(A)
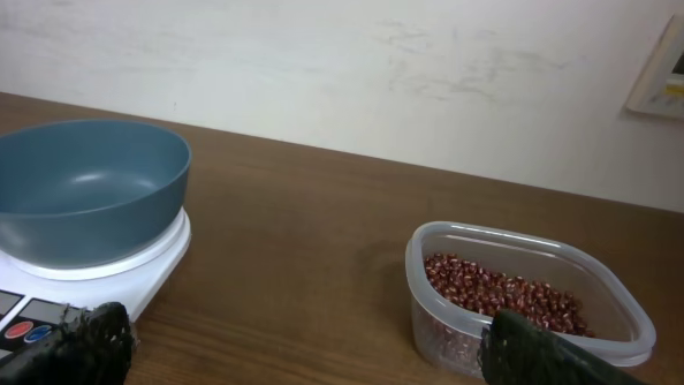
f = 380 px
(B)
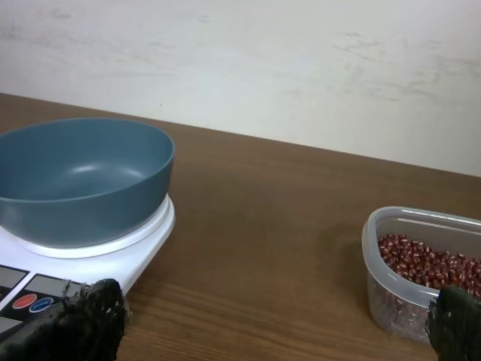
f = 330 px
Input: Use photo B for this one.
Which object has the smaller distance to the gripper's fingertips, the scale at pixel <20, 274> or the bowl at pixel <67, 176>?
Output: The scale.
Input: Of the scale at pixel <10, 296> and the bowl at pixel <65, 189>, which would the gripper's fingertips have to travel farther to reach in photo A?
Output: The bowl.
